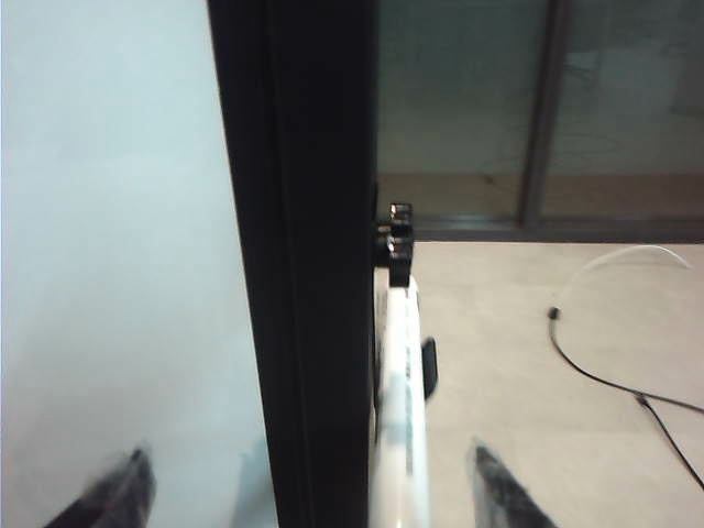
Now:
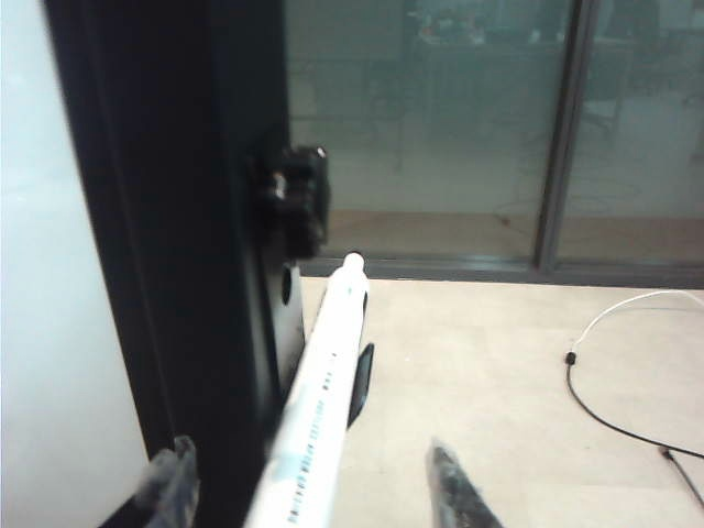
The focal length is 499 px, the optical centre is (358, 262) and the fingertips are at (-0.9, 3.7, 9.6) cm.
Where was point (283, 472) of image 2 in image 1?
[395, 439]
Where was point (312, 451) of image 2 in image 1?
[409, 422]
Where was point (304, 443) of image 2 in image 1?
[404, 417]
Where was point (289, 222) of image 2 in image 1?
[395, 264]
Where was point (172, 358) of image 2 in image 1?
[310, 363]
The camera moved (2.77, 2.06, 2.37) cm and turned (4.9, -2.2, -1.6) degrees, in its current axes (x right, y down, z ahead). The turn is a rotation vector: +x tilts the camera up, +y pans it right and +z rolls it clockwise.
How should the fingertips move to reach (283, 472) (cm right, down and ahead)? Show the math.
Same point in image 1: (395, 439)
Lens distortion: small
With the camera's turn undone = (395, 439) rotated by (-4.9, 2.2, 1.6) degrees = (410, 491)
Parallax in x = 410 − 283 = 127 px
Pixels from centre = 410 − 358 = 52 px
Depth = (focal length × move right − pixels from centre × move ahead) ÷ parallax = (499 × 2.77 − 52 × 2.37) ÷ 127 = (1382.23 − 123.24) ÷ 127 = 1258.99 ÷ 127 = 9.9 cm
Right of the camera = (x − centre x) × depth ÷ focal length = (283 − 358) × 9.9 ÷ 499 = -1.5 cm
Down from the camera = (y − centre y) × depth ÷ focal length = (472 − 262) × 9.9 ÷ 499 = 4.2 cm
Offset = (right, down, depth) − fingertips = (-1.5, 4.2, 9.9) − (-0.9, 3.7, 9.6) = (-0.6, 0.5, 0.3) cm
Would closing now pinch that exact spot? yes
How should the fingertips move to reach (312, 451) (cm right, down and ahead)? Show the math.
Same point in image 1: (409, 422)
Lens distortion: small
With the camera's turn undone = (409, 422) rotated by (-4.9, 2.2, 1.6) degrees = (425, 473)
Parallax in x = 425 − 312 = 113 px
Pixels from centre = 425 − 358 = 67 px
Depth = (focal length × move right − pixels from centre × move ahead) ÷ parallax = (499 × 2.77 − 67 × 2.37) ÷ 113 = (1382.23 − 158.79) ÷ 113 = 1223.44 ÷ 113 = 10.8 cm
Right of the camera = (x − centre x) × depth ÷ focal length = (312 − 358) × 10.8 ÷ 499 = -1.0 cm
Down from the camera = (y − centre y) × depth ÷ focal length = (451 − 262) × 10.8 ÷ 499 = 4.1 cm
Offset = (right, down, depth) − fingertips = (-1.0, 4.1, 10.8) − (-0.9, 3.7, 9.6) = (-0.1, 0.4, 1.2) cm
Would closing now pinch that exact spot? maybe
